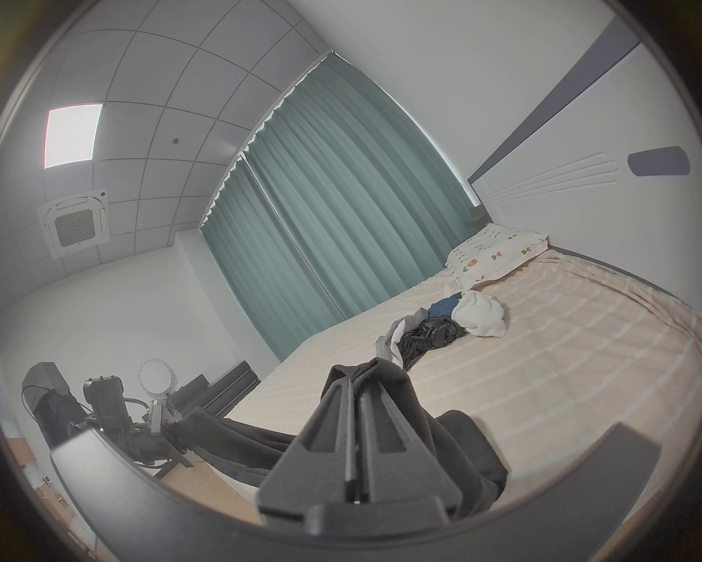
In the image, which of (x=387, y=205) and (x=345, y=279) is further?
(x=345, y=279)

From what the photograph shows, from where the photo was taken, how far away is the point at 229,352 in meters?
2.689

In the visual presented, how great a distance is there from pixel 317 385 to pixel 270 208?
80.69 inches

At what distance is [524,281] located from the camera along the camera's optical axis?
53.4 centimetres

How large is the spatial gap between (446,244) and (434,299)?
0.861 m

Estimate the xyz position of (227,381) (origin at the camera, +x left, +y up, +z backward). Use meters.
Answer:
(1.736, -1.418, -2.204)

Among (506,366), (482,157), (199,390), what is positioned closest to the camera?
(506,366)

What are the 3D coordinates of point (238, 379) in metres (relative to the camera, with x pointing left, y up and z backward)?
(1.633, -1.432, -2.338)

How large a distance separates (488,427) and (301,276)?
2185 mm

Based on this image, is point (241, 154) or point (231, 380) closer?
point (241, 154)

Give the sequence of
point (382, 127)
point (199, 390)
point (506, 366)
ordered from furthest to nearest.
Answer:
1. point (199, 390)
2. point (382, 127)
3. point (506, 366)

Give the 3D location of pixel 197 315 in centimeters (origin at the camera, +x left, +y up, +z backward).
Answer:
(248.0, -55.1, -255.2)

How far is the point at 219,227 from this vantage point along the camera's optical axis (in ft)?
8.481

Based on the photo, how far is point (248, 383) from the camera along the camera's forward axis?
7.923 feet

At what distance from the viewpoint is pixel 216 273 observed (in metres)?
2.765

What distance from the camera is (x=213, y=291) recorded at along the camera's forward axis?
8.555ft

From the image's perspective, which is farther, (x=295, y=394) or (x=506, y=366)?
(x=295, y=394)

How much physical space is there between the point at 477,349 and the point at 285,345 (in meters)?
2.799

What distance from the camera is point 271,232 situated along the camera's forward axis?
222.0 centimetres

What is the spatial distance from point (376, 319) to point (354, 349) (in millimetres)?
318

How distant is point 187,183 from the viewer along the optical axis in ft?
6.067

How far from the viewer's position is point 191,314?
247.9 centimetres

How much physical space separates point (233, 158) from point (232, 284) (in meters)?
1.920
